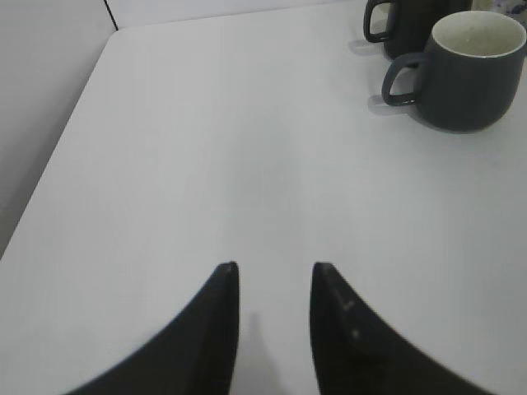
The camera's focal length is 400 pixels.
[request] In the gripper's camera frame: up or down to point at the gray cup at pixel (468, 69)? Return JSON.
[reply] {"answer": "up"}
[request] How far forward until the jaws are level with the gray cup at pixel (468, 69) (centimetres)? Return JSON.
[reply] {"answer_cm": 25.2}
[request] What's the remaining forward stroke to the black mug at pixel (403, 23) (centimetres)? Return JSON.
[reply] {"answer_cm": 38.0}
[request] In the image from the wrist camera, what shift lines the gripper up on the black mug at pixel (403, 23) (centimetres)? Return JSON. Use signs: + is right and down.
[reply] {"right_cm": 14.8, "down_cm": -7.9}
